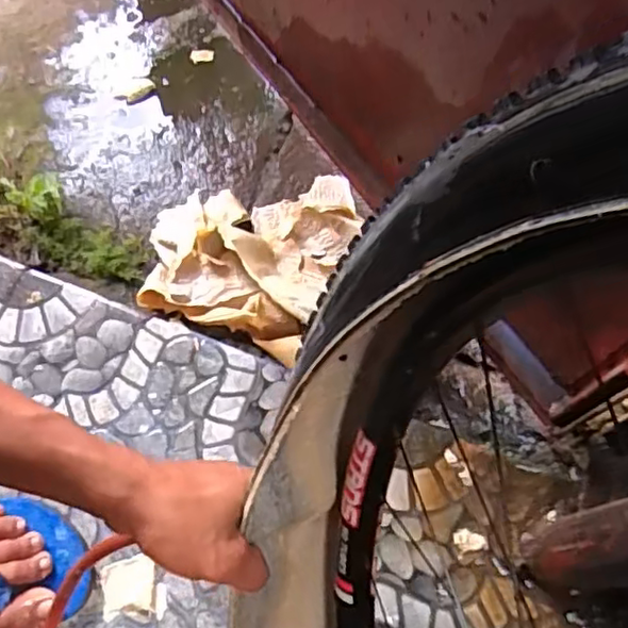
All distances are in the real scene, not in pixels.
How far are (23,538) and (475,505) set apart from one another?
380mm

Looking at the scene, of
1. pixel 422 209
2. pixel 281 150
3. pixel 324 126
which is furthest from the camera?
pixel 281 150

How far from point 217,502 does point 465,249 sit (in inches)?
9.74

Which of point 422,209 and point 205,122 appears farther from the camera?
point 205,122

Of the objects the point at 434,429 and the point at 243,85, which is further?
the point at 243,85

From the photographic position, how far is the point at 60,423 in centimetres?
38.3

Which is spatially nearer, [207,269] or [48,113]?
[207,269]

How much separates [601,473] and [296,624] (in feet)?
0.948

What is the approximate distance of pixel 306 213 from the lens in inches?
27.61

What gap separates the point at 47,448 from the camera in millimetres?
376

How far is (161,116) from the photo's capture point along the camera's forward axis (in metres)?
0.773

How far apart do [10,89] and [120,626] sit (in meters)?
0.625

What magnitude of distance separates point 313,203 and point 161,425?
275mm

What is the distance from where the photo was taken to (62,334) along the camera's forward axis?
2.082 ft

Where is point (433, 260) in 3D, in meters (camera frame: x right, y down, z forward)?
(0.043, -0.020, 0.249)

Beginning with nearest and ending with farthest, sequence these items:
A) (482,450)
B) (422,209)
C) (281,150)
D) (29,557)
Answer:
1. (422,209)
2. (29,557)
3. (482,450)
4. (281,150)

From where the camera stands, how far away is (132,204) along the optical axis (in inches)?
28.59

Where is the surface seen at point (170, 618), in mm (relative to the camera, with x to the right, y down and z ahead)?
(-119, 248, 559)

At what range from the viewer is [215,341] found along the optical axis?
643 mm

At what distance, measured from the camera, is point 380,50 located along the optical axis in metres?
0.519

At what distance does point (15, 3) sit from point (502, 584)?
2.933 ft

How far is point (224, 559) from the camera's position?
39.9 cm

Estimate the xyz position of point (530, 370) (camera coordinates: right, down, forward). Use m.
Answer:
(0.184, 0.047, 0.599)
